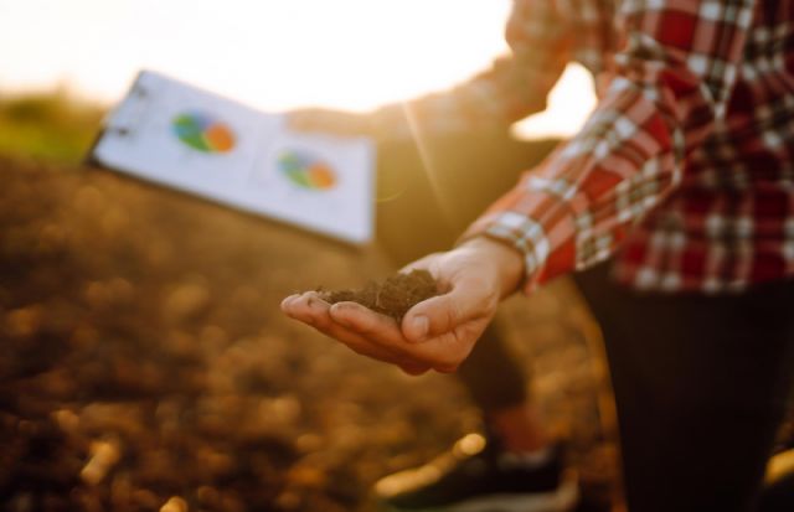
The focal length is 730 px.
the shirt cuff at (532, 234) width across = 2.5 inches
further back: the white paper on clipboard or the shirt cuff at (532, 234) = The white paper on clipboard
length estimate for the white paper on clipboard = 11.6 inches
